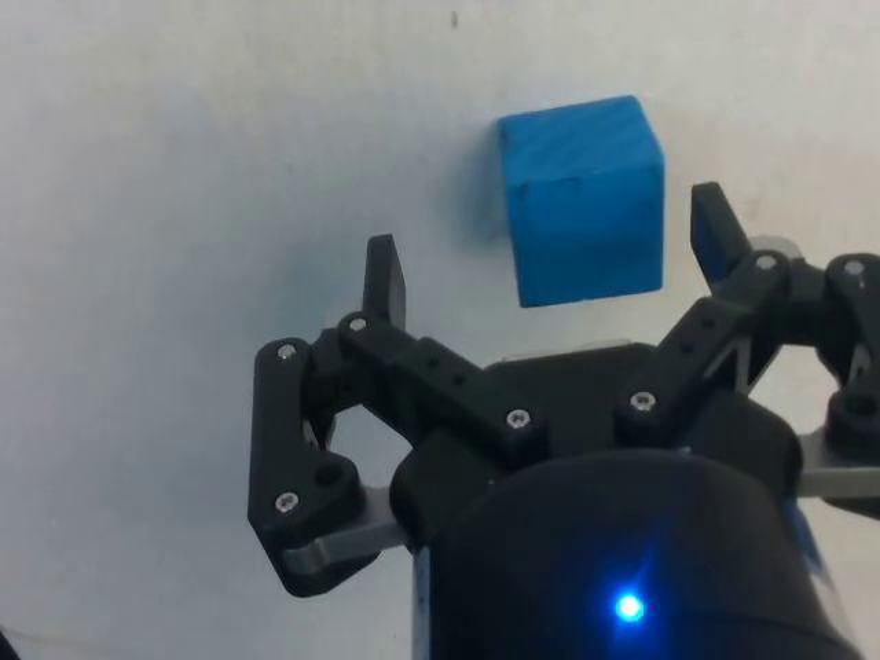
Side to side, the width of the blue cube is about 5 cm.
